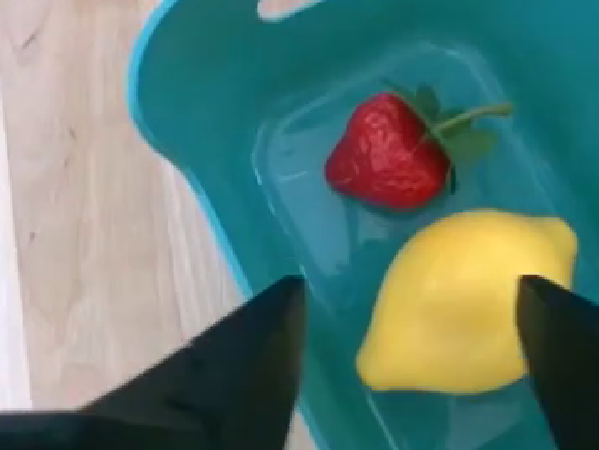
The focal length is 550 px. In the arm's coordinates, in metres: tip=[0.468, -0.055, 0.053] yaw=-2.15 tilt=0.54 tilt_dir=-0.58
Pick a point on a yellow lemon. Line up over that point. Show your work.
Yellow lemon: pixel (442, 338)
Where the gripper would land: (416, 305)
Gap right in the image ~ 0.004 m
Gap up in the image ~ -0.007 m
Image right, in the arm's axes = (cos(yaw), sin(yaw)) = (cos(-2.15), sin(-2.15)) = (-0.547, -0.837)
Image up, in the arm's axes = (-sin(yaw), cos(yaw)) = (0.837, -0.547)
Move = gap right * image right + gap up * image up = 0.004 * (-0.547, -0.837) + (-0.007) * (0.837, -0.547) = (-0.008, 0.000) m
Goal = tip + move = (0.468, -0.055) + (-0.008, 0.000) = (0.460, -0.055) m
Length of the move = sqrt((-0.008)**2 + 0.000**2) = 0.008 m
Lined up to begin with (within 0.02 m)? 0.008 < 0.02, so yes
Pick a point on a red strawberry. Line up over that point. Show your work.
Red strawberry: pixel (390, 168)
Where the gripper would land: (416, 305)
Gap right in the image ~ -0.004 m
Gap up in the image ~ 0.034 m
Image right, in the arm's axes = (cos(yaw), sin(yaw)) = (cos(-2.15), sin(-2.15)) = (-0.547, -0.837)
Image up, in the arm's axes = (-sin(yaw), cos(yaw)) = (0.837, -0.547)
Move = gap right * image right + gap up * image up = -0.004 * (-0.547, -0.837) + 0.034 * (0.837, -0.547) = (0.031, -0.015) m
Goal = tip + move = (0.468, -0.055) + (0.031, -0.015) = (0.499, -0.070) m
Length of the move = sqrt(0.031**2 + (-0.015)**2) = 0.034 m
Lined up to begin with (within 0.02 m)? 0.034 >= 0.02, so no
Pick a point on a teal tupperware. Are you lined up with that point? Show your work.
Teal tupperware: pixel (494, 14)
Where the gripper would land: (416, 305)
Gap right in the image ~ 0.024 m
Gap up in the image ~ 0.078 m
Image right, in the arm's axes = (cos(yaw), sin(yaw)) = (cos(-2.15), sin(-2.15)) = (-0.547, -0.837)
Image up, in the arm's axes = (-sin(yaw), cos(yaw)) = (0.837, -0.547)
Move = gap right * image right + gap up * image up = 0.024 * (-0.547, -0.837) + 0.078 * (0.837, -0.547) = (0.052, -0.063) m
Goal = tip + move = (0.468, -0.055) + (0.052, -0.063) = (0.520, -0.118) m
Length of the move = sqrt(0.052**2 + (-0.063)**2) = 0.082 m
Lined up (within 0.02 m)? 0.082 >= 0.02, so no
